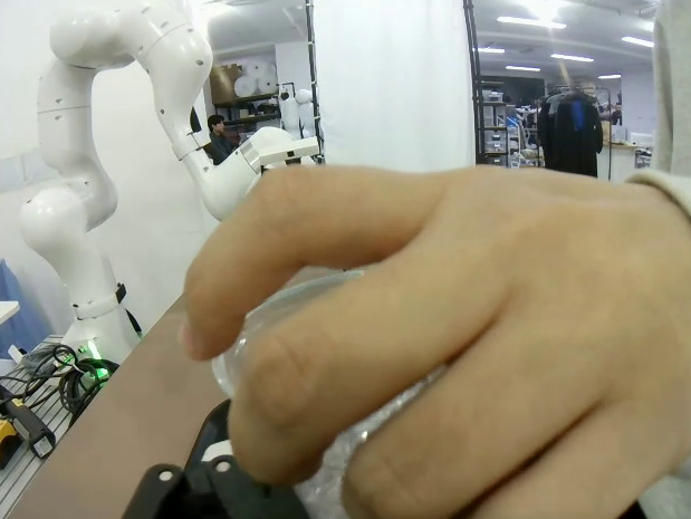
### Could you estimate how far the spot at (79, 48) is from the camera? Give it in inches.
19 inches

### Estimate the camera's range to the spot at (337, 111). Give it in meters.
2.29 meters

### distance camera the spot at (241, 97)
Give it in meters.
5.35 meters

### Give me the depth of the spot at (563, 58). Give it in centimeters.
438 centimeters

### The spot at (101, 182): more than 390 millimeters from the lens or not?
Yes

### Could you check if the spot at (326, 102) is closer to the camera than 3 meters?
Yes

